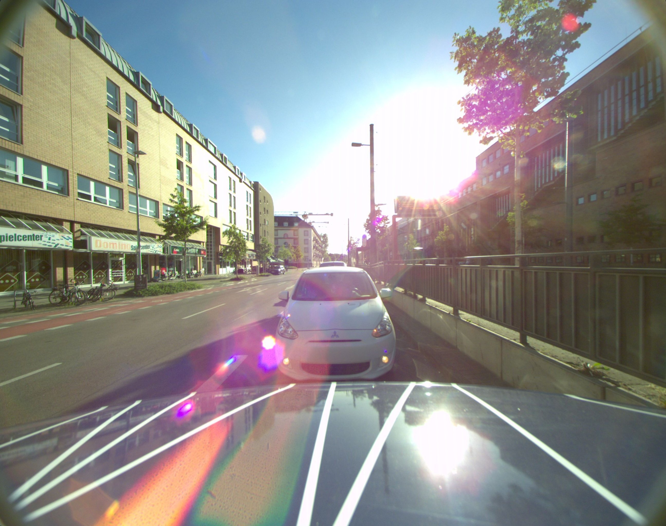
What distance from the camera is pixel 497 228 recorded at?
41870 millimetres

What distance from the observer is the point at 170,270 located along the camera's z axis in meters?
25.9

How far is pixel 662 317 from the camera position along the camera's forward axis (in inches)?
55.9

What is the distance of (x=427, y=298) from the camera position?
5077 mm

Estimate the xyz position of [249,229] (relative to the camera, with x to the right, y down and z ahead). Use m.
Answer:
(-17.22, -7.34, 47.32)

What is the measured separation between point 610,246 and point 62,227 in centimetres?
4283

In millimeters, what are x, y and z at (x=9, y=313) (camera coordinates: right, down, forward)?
(-13368, 1961, 9630)

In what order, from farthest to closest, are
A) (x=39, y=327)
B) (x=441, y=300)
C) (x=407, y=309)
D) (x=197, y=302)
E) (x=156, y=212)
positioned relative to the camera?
1. (x=156, y=212)
2. (x=197, y=302)
3. (x=39, y=327)
4. (x=407, y=309)
5. (x=441, y=300)

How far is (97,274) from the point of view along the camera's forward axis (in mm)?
18035

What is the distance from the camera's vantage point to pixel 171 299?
1304cm

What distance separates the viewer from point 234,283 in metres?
23.2

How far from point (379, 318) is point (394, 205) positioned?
21.7ft

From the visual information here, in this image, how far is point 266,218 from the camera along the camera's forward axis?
56987 millimetres

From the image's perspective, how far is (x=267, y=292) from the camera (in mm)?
14809

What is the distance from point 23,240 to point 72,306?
6.21 metres

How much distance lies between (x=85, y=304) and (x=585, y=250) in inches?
1638

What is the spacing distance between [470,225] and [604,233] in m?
26.2

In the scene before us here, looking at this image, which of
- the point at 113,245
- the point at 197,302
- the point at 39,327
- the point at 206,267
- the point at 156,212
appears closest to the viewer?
the point at 39,327

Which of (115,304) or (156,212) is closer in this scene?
(115,304)

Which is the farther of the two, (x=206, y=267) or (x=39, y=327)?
(x=206, y=267)

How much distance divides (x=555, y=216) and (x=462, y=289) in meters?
36.0

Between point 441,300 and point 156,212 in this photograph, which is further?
point 156,212

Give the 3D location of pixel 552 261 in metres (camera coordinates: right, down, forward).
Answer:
(27.14, -0.47, 29.03)
